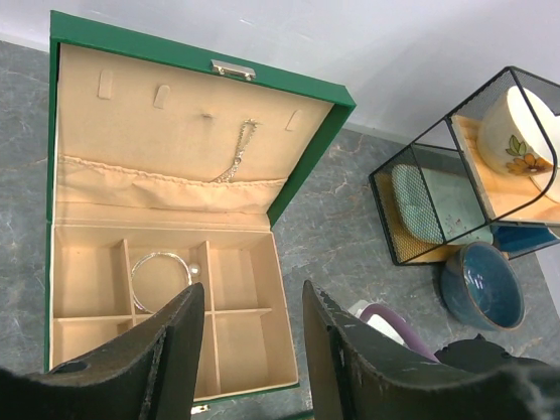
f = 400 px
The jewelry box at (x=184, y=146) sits 0.225 m from the gripper's fingertips.
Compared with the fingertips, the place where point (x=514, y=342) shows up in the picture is lower.
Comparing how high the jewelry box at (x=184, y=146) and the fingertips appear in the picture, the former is higher.
